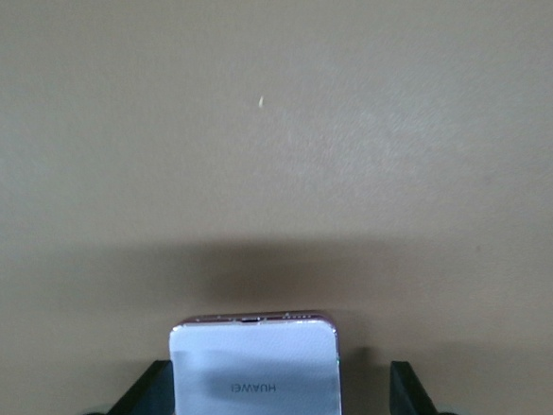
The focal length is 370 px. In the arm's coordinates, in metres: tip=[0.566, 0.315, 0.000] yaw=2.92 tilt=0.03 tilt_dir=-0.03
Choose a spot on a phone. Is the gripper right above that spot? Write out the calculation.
Phone: at (257, 375)
Going straight down, the gripper lands at: (282, 369)
Gap right in the image: about -0.009 m
Gap up in the image: about 0.001 m
Image right, in the arm's axes = (cos(yaw), sin(yaw)) = (cos(2.92), sin(2.92)) = (-0.976, 0.220)
Image up, in the arm's axes = (-sin(yaw), cos(yaw)) = (-0.220, -0.976)
Move = gap right * image right + gap up * image up = -0.009 * (-0.976, 0.220) + 0.001 * (-0.220, -0.976) = (0.009, -0.003) m
Target = tip + move = (0.566, 0.315) + (0.009, -0.003) = (0.575, 0.312) m
Distance to move = sqrt(0.009^2 + (-0.003)^2) = 0.009 m
Lined up (within 0.02 m)? 0.009 < 0.02, so yes
